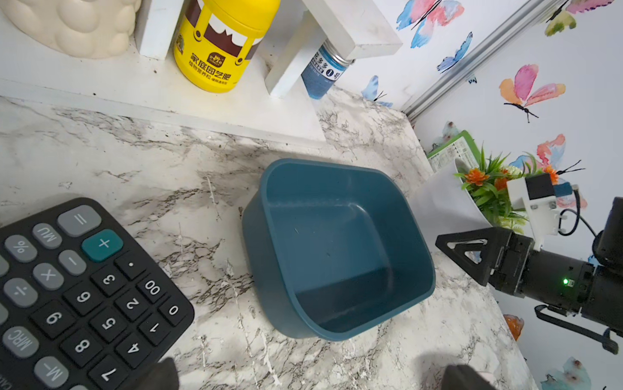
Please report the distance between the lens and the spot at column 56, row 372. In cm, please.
15.2 centimeters.
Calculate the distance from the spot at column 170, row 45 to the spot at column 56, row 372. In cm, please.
29.2 centimeters.
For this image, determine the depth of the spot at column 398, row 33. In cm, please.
56.1 centimeters.
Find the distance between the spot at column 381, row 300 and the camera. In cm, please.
35.5 centimeters.
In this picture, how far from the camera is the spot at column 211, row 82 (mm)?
314 millimeters.
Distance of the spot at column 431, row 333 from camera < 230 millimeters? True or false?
False.
